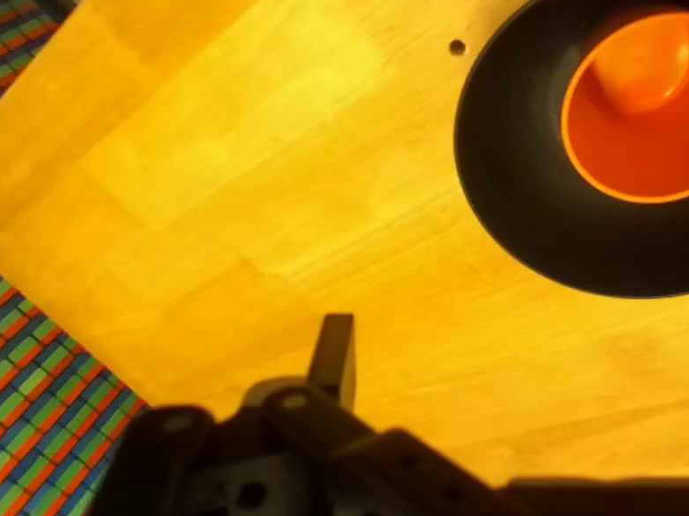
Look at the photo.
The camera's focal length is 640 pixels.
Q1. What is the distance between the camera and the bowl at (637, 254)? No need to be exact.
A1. about 0.35 m

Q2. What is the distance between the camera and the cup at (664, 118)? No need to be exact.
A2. about 0.32 m

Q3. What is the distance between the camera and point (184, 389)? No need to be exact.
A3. about 0.70 m

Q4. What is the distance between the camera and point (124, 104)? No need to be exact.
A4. about 0.48 m

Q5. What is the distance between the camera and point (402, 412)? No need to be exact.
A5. about 0.59 m

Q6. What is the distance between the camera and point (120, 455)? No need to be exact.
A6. about 0.10 m

